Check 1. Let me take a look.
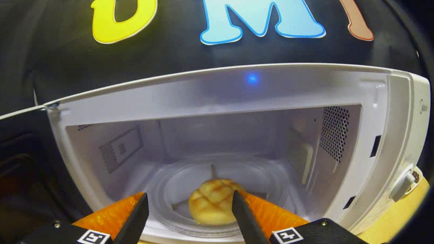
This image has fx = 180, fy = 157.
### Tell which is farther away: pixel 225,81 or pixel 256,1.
pixel 256,1

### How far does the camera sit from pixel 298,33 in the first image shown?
approx. 14 in

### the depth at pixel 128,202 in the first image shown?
approx. 4 in

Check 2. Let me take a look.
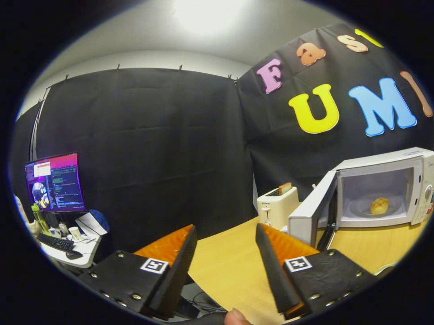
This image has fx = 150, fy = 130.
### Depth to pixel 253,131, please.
approx. 41 in

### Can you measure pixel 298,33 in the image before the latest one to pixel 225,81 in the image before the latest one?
approx. 16 in

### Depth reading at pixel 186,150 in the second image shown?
approx. 35 in

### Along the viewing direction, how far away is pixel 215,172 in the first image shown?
approx. 12 in

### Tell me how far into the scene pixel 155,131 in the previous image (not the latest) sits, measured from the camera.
approx. 13 in

